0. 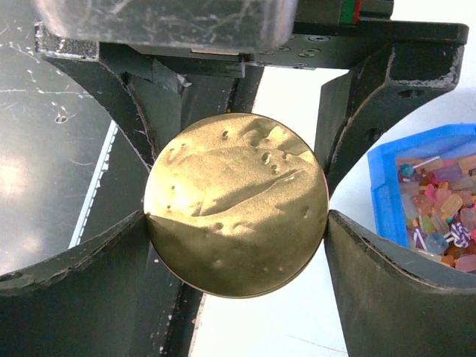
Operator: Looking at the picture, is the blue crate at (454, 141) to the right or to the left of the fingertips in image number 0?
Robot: right
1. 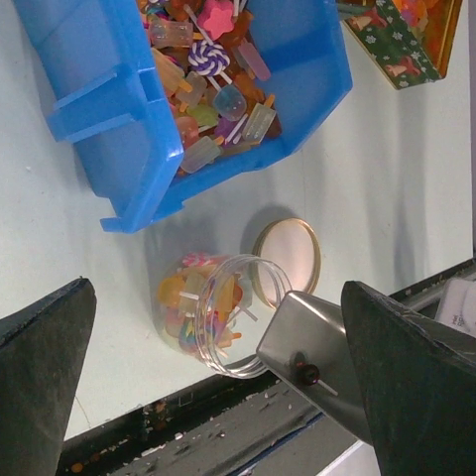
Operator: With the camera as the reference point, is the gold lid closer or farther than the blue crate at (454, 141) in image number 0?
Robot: closer
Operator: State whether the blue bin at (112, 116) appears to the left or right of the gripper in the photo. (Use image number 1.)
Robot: left
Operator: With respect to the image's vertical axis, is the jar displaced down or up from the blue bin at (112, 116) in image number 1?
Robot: down
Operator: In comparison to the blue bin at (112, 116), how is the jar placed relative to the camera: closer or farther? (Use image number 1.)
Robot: farther
